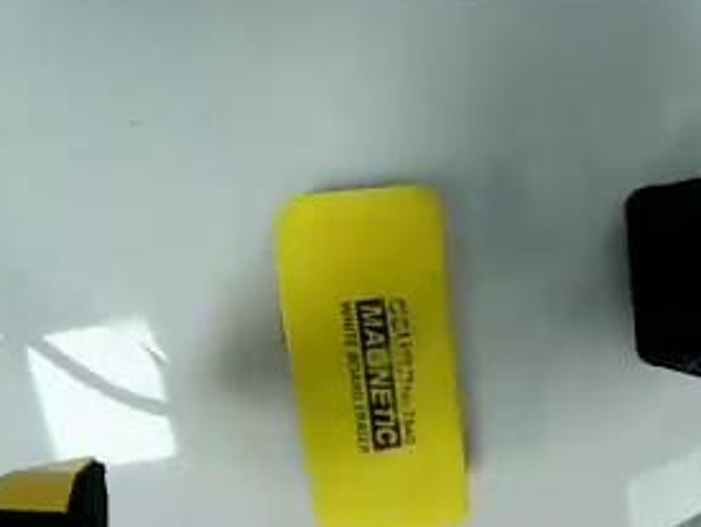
Please report the distance between the lens and the surface at x=126, y=164.
1: 26.9 inches
2: 6.7 inches
3: 13.5 inches
2
For my depth test, please say which of the surface at x=77, y=479 and the surface at x=19, y=418 is the farther object.
1: the surface at x=19, y=418
2: the surface at x=77, y=479
1
Let me know the depth of the surface at x=251, y=329.
1: 6.9 inches
2: 69.8 inches
3: 14.9 inches
4: 32.3 inches
1
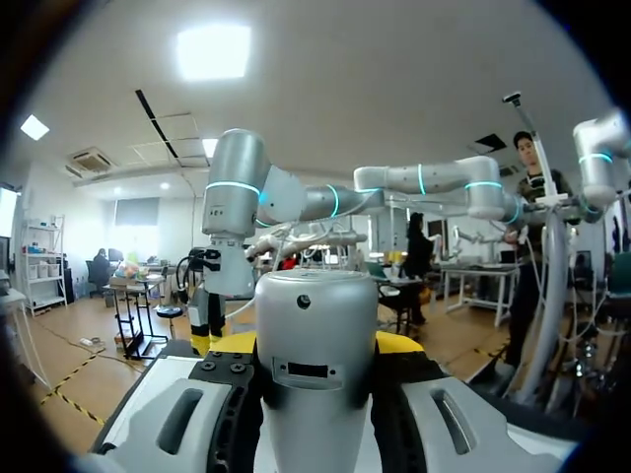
Please report the distance between the lens and the surface at x=282, y=67.
1: 11.8 inches
2: 53.2 inches
3: 25.1 inches
4: 112.8 inches
2
For my depth test, please say which of the surface at x=309, y=119 and the surface at x=161, y=312 is the farther object.
1: the surface at x=309, y=119
2: the surface at x=161, y=312
1
Let me know the depth of the surface at x=195, y=207.
1: 348.5 inches
2: 80.2 inches
3: 167.2 inches
3
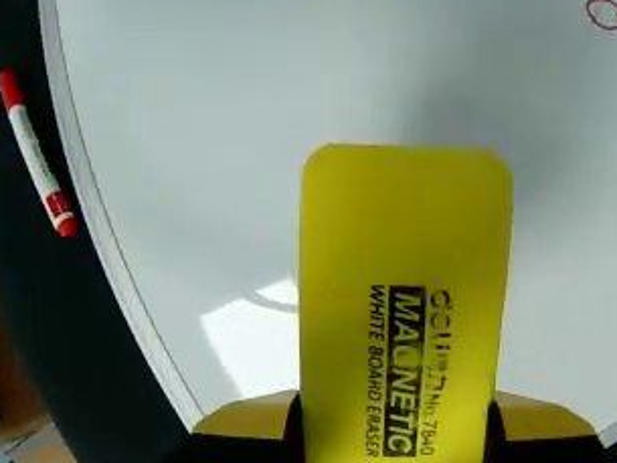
Please report the distance between the lens and the surface at x=181, y=201.
1: 9.4 inches
2: 19.2 inches
1
For my depth test, please say which of the surface at x=615, y=358 and the surface at x=332, y=401 is the farther object.
1: the surface at x=615, y=358
2: the surface at x=332, y=401
1
Let me know the depth of the surface at x=551, y=85.
1: 8.1 inches
2: 4.1 inches
3: 30.9 inches
4: 15.8 inches
1
